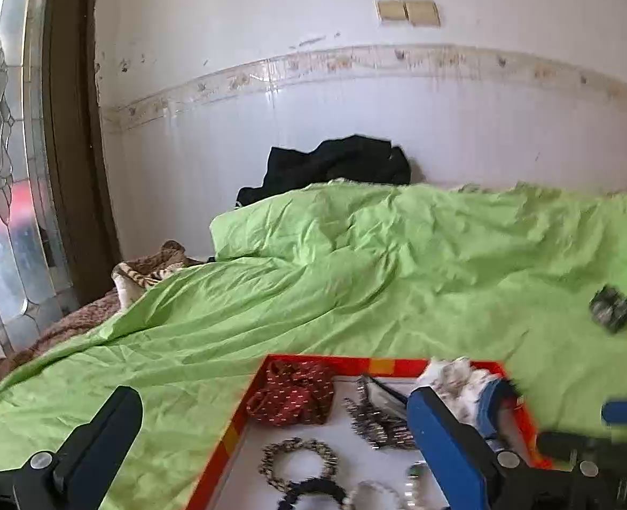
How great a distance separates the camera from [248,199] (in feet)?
2.56

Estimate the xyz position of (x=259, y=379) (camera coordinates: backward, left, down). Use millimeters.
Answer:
(-304, 52, 122)

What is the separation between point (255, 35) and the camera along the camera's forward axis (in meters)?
0.83

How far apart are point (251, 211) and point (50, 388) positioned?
0.50m

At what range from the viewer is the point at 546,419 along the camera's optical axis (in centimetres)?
23.6

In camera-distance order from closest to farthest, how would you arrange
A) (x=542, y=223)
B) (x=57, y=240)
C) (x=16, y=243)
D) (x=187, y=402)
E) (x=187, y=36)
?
1. (x=187, y=402)
2. (x=542, y=223)
3. (x=16, y=243)
4. (x=57, y=240)
5. (x=187, y=36)

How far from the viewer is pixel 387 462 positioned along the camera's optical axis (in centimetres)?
22.0

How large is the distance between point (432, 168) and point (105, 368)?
2.813 ft

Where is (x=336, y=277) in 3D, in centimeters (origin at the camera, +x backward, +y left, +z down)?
(-53.2, -3.8, 3.6)

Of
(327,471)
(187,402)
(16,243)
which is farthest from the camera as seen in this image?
(16,243)

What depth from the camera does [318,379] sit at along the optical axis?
28.6 centimetres

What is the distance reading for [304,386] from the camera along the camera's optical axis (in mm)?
285

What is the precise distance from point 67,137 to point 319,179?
81.7 cm

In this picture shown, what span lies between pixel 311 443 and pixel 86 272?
98.6cm

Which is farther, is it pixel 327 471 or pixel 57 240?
pixel 57 240

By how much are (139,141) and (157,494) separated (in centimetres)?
112.2

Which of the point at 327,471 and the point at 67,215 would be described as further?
the point at 67,215

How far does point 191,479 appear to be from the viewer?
0.664 ft

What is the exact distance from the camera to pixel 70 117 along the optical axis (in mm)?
790

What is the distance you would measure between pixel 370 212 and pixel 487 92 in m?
0.54

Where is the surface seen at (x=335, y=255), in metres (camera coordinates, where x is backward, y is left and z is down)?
(-0.576, -0.038, 0.000)

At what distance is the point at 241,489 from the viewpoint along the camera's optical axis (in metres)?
0.19

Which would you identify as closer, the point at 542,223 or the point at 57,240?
the point at 542,223
